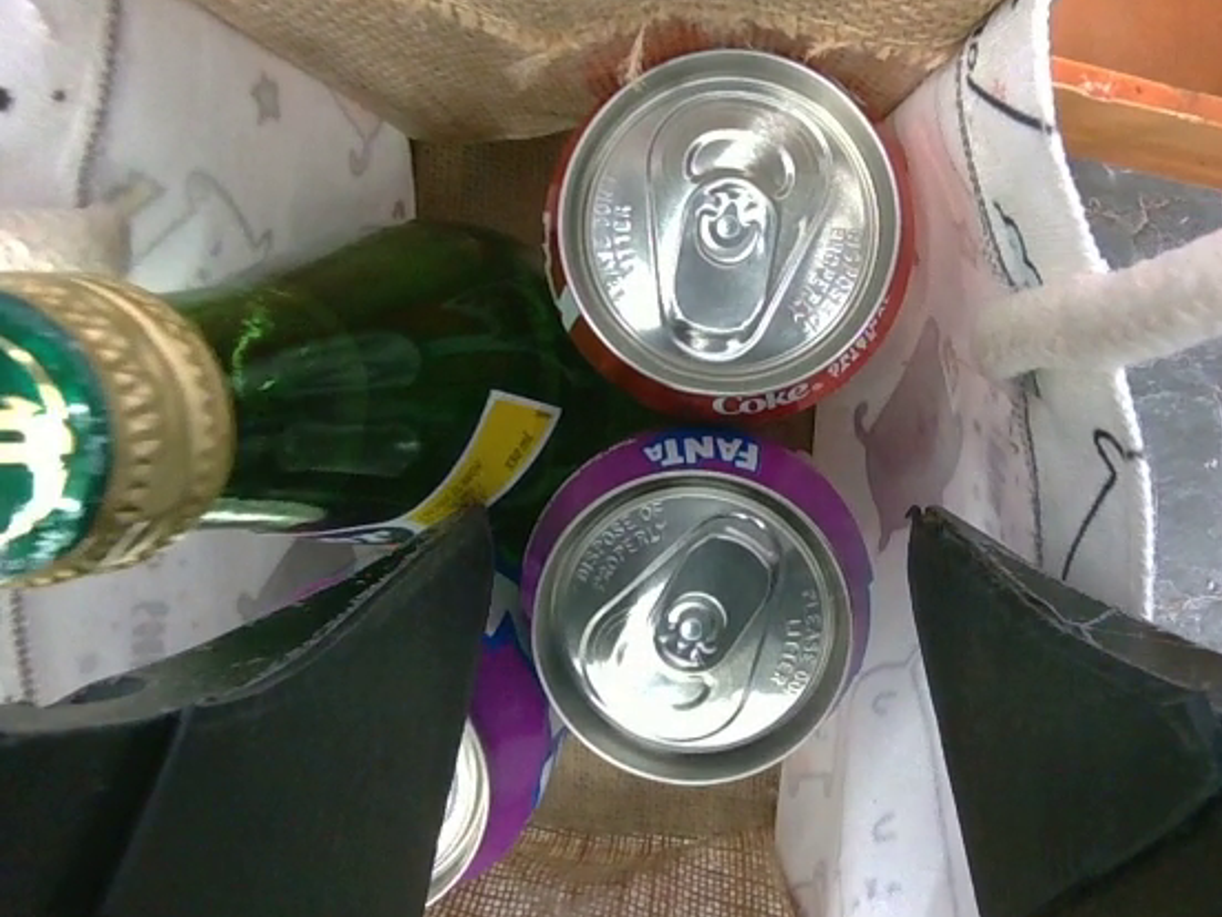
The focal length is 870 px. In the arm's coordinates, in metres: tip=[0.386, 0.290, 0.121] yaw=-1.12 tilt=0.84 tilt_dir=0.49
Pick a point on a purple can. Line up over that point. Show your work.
Purple can: at (696, 570)
Spot straight below the gripper: (697, 536)
Error right in the picture ~ 0.000 m
Error up in the picture ~ -0.004 m
Picture right, in the arm's axes = (cos(yaw), sin(yaw)) = (cos(-1.12), sin(-1.12)) = (0.436, -0.900)
Picture up, in the arm's axes = (-sin(yaw), cos(yaw)) = (0.900, 0.436)
Move = error right * picture right + error up * picture up = 0.000 * (0.436, -0.900) + (-0.004) * (0.900, 0.436) = (-0.004, -0.002) m
Target = tip + move = (0.386, 0.290) + (-0.004, -0.002) = (0.382, 0.288) m
Distance to move = sqrt((-0.004)**2 + (-0.002)**2) = 0.004 m
Lined up to begin with (within 0.02 m)? 0.004 < 0.02, so yes
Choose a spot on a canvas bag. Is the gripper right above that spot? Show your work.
Canvas bag: at (627, 873)
Spot straight below the gripper: (697, 536)
Error right in the picture ~ -0.021 m
Error up in the picture ~ -0.099 m
Picture right, in the arm's axes = (cos(yaw), sin(yaw)) = (cos(-1.12), sin(-1.12)) = (0.436, -0.900)
Picture up, in the arm's axes = (-sin(yaw), cos(yaw)) = (0.900, 0.436)
Move = error right * picture right + error up * picture up = -0.021 * (0.436, -0.900) + (-0.099) * (0.900, 0.436) = (-0.098, -0.024) m
Target = tip + move = (0.386, 0.290) + (-0.098, -0.024) = (0.288, 0.266) m
Distance to move = sqrt((-0.098)**2 + (-0.024)**2) = 0.101 m
Lined up (within 0.02 m)? 0.101 >= 0.02, so no
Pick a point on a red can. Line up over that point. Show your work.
Red can: at (731, 258)
Spot straight below the gripper: (697, 536)
Error right in the picture ~ 0.006 m
Error up in the picture ~ 0.045 m
Picture right, in the arm's axes = (cos(yaw), sin(yaw)) = (cos(-1.12), sin(-1.12)) = (0.436, -0.900)
Picture up, in the arm's axes = (-sin(yaw), cos(yaw)) = (0.900, 0.436)
Move = error right * picture right + error up * picture up = 0.006 * (0.436, -0.900) + 0.045 * (0.900, 0.436) = (0.043, 0.014) m
Target = tip + move = (0.386, 0.290) + (0.043, 0.014) = (0.429, 0.304) m
Distance to move = sqrt(0.043**2 + 0.014**2) = 0.045 m
Lined up to begin with (within 0.02 m)? 0.045 >= 0.02, so no
